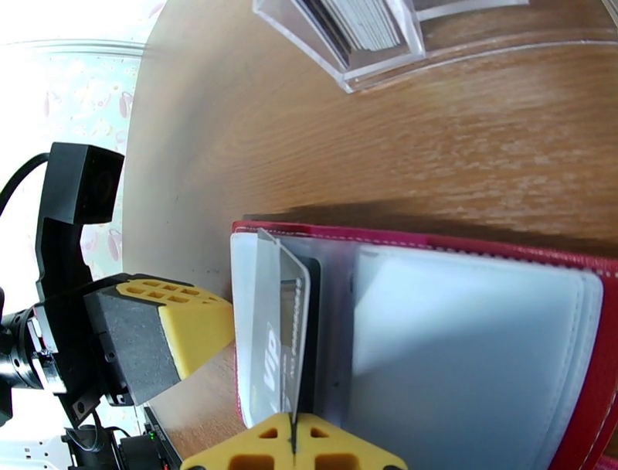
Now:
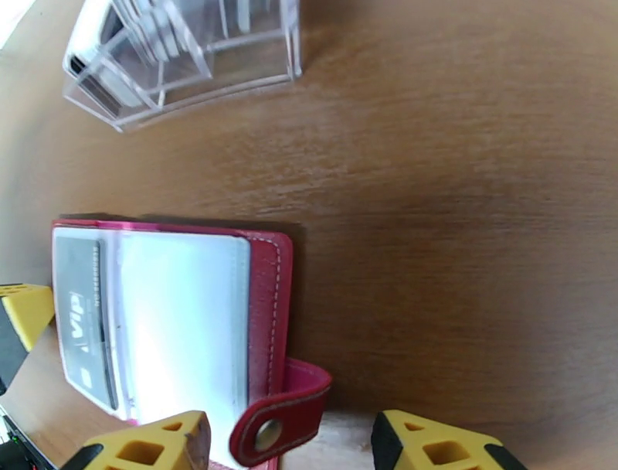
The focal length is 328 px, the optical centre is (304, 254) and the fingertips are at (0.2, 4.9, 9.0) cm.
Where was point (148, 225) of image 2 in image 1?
[406, 236]
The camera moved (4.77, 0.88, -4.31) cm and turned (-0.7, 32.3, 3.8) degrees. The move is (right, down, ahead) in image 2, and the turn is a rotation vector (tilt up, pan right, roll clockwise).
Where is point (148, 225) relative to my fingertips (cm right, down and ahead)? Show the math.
Same point in image 1: (406, 236)
Lens distortion: too large to triangulate
Depth by eye ~ 12.6 cm
Right of the camera ~ -6.6 cm
Down from the camera ~ -1.2 cm
Offset = (right, down, depth) - fingertips = (-6.6, -1.2, 12.6) - (0.2, 4.9, 9.0) = (-6.8, -6.1, 3.6) cm
Would closing now pinch that exact spot? no
